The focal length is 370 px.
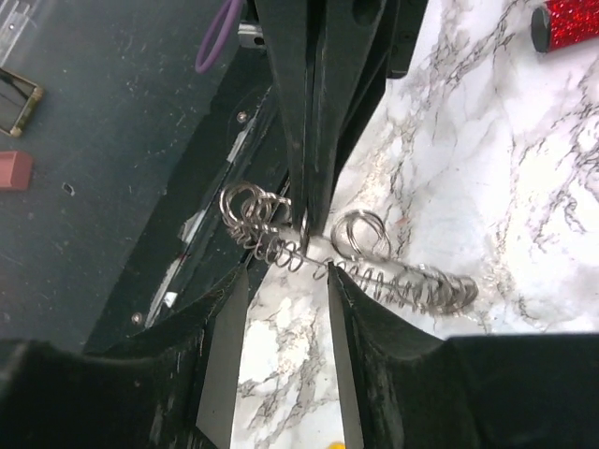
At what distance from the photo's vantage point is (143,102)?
1.451 ft

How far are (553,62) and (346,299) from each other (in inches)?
12.93

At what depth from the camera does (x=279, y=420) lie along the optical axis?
1.053 feet

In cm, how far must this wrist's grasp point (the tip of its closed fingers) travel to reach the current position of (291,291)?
19.6

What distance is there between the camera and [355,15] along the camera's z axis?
10.7cm

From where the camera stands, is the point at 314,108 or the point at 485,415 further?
the point at 314,108

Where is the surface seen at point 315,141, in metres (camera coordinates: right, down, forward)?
(0.005, -0.029, 0.127)

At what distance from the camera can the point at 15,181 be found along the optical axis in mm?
464

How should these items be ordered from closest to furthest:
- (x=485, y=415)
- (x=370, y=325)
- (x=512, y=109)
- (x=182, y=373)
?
(x=485, y=415) < (x=182, y=373) < (x=370, y=325) < (x=512, y=109)

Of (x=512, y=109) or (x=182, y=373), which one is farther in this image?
(x=512, y=109)

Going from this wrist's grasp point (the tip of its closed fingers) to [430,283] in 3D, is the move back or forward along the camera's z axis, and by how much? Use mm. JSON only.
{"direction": "forward", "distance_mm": 155}

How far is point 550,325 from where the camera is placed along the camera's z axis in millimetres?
273

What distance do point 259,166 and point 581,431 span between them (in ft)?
1.19

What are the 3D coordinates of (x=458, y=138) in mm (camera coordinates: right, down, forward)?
(137, -77, 322)

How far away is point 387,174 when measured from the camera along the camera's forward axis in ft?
1.10

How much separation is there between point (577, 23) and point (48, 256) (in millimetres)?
578

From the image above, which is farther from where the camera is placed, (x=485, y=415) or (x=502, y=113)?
(x=502, y=113)

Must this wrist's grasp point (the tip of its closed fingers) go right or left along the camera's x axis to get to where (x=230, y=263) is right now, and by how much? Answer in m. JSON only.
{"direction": "left", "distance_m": 0.065}

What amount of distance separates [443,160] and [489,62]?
0.10 m

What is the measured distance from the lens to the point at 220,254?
0.37 metres

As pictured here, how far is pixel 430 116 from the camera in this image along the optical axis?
333mm

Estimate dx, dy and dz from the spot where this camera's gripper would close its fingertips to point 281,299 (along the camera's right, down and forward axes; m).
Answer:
(-0.013, 0.048, 0.193)

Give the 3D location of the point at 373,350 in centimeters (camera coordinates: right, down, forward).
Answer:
(1.3, 2.3, 6.9)

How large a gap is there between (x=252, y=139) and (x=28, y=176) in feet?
1.06

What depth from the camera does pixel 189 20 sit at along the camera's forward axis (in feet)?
1.46

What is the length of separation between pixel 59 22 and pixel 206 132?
331 mm

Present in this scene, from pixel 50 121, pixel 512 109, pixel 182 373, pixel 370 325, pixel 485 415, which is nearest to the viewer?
pixel 485 415
